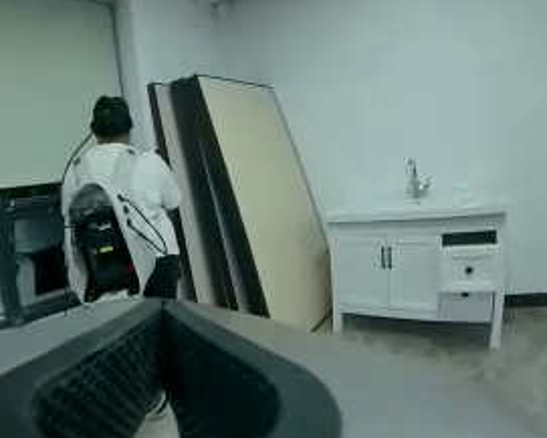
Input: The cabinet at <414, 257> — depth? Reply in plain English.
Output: 1.83 m, roughly.
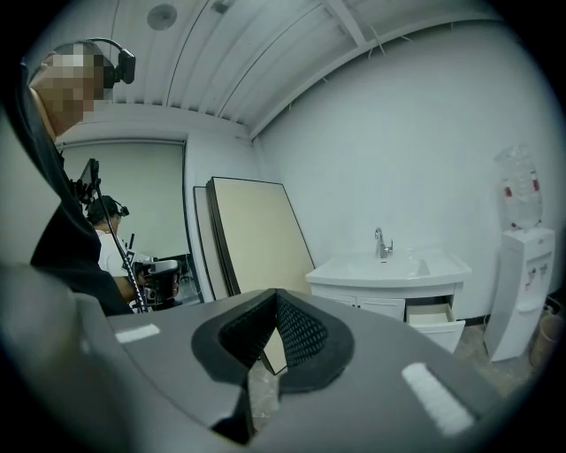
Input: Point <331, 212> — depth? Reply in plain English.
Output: 1.32 m, roughly.
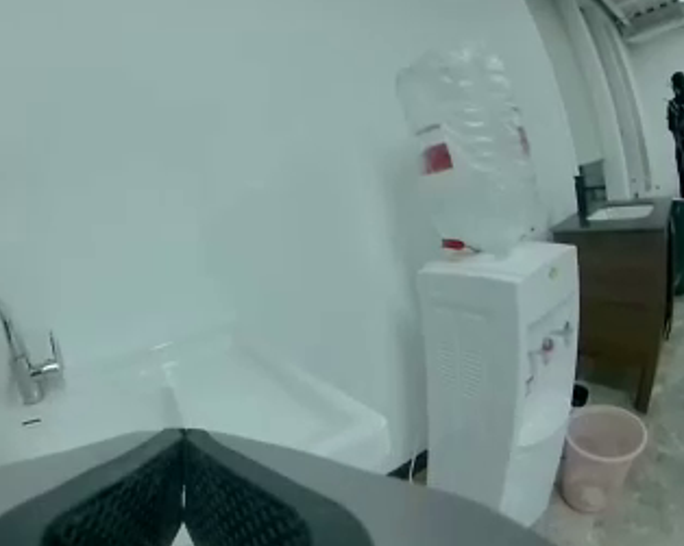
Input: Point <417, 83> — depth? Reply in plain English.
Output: 0.74 m, roughly.
